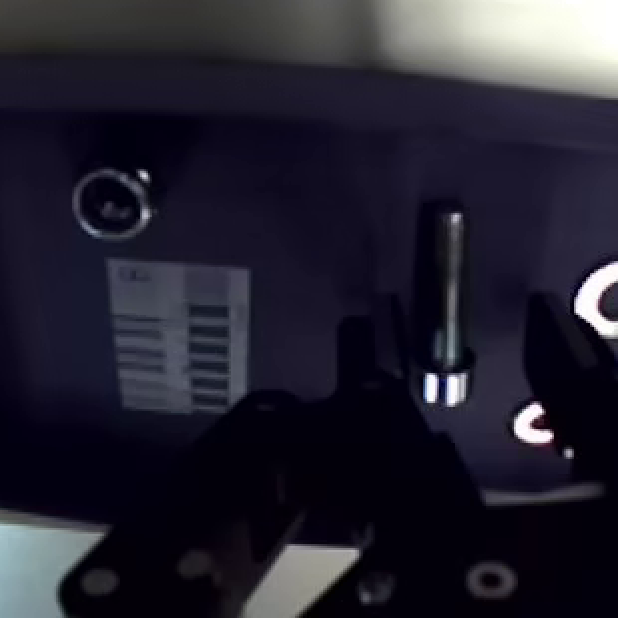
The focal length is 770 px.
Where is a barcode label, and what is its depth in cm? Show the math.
Location: (180, 309)
Opposite edges: (114, 335), (248, 335)
Apparent size = 248 - 114 = 134 px
Real size ~ 3.6 cm
Depth = focal length * real size / apparent size = 770 * 3.6 / 134 = 20.7 cm
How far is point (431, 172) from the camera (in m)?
0.17
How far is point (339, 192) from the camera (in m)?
0.17
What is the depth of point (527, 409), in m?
0.21
